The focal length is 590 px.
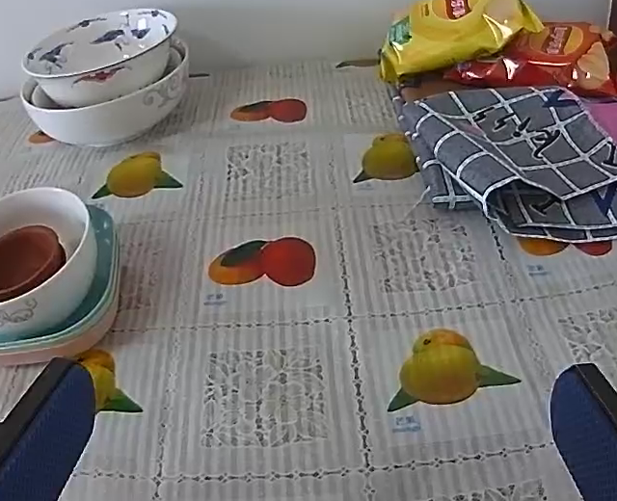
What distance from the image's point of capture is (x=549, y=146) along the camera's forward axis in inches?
19.55

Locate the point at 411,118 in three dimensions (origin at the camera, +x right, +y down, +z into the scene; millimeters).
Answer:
(93, -120, 526)

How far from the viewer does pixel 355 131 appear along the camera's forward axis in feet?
1.94

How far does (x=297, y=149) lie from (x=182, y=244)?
0.16 meters

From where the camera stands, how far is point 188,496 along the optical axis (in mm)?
320

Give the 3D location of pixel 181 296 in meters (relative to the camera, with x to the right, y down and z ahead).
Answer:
(-0.095, 0.035, 0.440)

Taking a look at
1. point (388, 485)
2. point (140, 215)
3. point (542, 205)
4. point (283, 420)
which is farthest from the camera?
point (140, 215)

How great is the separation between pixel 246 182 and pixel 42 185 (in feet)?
0.71

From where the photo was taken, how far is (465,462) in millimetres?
323

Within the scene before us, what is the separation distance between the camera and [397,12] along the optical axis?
69.8 cm

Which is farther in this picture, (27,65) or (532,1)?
(532,1)

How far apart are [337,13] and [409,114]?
0.24 m

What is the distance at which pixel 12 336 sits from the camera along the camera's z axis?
14.41 inches

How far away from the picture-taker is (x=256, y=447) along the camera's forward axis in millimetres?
341

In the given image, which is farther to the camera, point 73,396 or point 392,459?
point 392,459

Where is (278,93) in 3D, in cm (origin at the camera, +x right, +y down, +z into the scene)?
(-3.5, -17.9, 66.5)

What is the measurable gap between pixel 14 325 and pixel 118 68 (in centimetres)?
29.2

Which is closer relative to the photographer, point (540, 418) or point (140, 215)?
point (540, 418)

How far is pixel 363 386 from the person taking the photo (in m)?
0.37

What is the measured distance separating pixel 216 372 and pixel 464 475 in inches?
6.75

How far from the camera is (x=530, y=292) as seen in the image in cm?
41.7

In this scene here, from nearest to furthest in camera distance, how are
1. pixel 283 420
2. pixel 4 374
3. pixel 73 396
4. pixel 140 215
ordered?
pixel 73 396 → pixel 283 420 → pixel 4 374 → pixel 140 215

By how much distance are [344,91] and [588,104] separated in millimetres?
274
